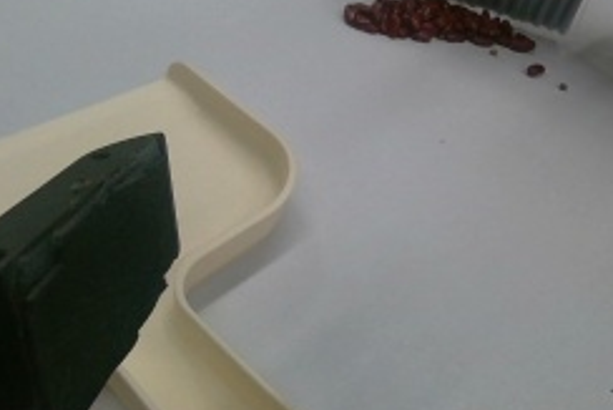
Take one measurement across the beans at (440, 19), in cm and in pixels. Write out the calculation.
True span: about 11.9 cm
Opposite edges: (345, 10), (513, 27)
Apparent span = sqrt((513 - 345)^2 + (27 - 10)^2) = 169 px
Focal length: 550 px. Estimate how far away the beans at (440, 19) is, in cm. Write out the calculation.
Depth = focal length * true span / apparent span = 550 * 11.9 / 169 = 38.7 cm
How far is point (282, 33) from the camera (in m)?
0.32
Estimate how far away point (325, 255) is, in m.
0.21
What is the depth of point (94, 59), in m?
0.26
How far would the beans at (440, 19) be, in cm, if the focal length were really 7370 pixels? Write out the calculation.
Depth = focal length * true span / apparent span = 7370 * 11.9 / 169 = 519.0 cm
